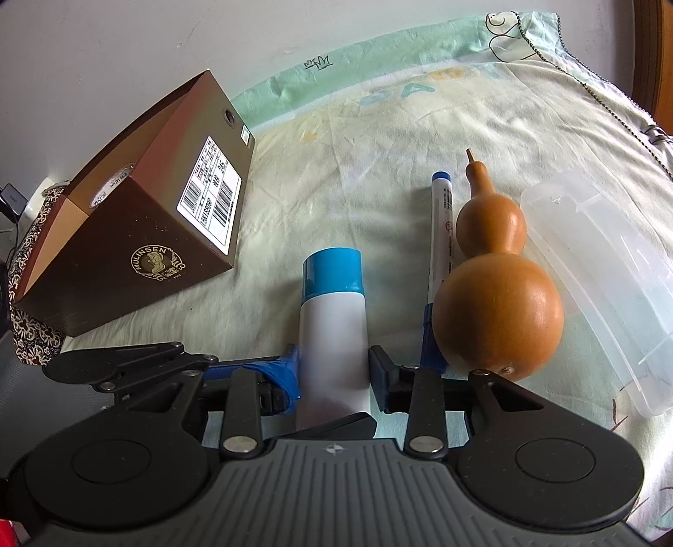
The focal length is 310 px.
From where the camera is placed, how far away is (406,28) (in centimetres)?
28.8

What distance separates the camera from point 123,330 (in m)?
0.271

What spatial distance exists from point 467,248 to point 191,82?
32.7 centimetres

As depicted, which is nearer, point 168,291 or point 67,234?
point 168,291

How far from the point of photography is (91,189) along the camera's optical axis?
358mm

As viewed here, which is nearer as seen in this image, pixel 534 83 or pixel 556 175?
pixel 556 175

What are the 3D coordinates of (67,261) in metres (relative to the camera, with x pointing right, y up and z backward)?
(-0.215, 0.010, -0.185)

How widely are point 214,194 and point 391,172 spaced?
142mm

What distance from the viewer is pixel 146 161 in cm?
17.2

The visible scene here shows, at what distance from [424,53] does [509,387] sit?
37.1 centimetres

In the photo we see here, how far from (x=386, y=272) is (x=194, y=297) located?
16.2 cm

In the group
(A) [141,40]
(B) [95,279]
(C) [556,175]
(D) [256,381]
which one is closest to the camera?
(D) [256,381]

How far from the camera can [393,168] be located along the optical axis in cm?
23.3

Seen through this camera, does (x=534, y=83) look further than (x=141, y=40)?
No

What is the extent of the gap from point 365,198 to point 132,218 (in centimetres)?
16.6

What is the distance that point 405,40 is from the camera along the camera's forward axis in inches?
11.21

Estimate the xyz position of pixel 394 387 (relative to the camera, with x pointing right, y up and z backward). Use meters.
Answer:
(0.018, -0.036, -0.095)

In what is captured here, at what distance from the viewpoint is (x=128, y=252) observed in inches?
7.86

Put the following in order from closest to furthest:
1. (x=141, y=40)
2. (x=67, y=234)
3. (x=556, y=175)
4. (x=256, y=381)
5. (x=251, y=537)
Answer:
1. (x=251, y=537)
2. (x=256, y=381)
3. (x=556, y=175)
4. (x=141, y=40)
5. (x=67, y=234)

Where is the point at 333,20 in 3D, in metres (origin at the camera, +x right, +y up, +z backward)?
(-0.003, 0.292, -0.281)

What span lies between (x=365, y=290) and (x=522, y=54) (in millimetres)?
333

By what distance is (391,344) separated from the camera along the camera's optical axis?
0.545 ft

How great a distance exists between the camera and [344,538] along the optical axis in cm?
3.5
